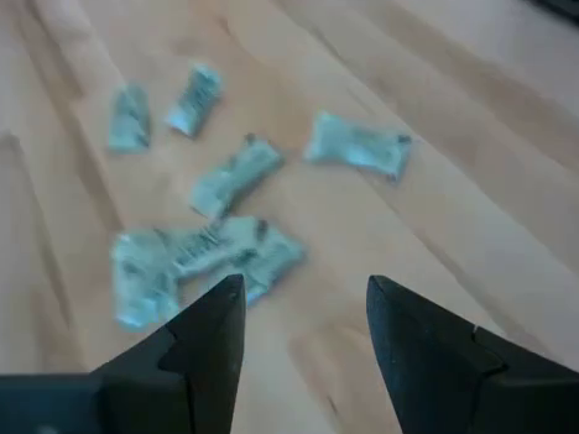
Question: Quick one: depth of the surface at (204, 100), in centimetres? Digits only.
Answer: 26

Question: If I'm looking through this camera, how far away is the surface at (205, 147), in centimetres? Digits only.
Answer: 25

Question: Tell me if the surface at (281, 62) is beyond 10cm from the camera. (yes/no)
Answer: yes

Question: How far is the surface at (255, 267) from me, looking through this camera, in centimetres? Digits only.
Answer: 20

Question: Need the farther of the surface at (52, 132) and the surface at (499, 228) from the camera.
Answer: surface at (52, 132)

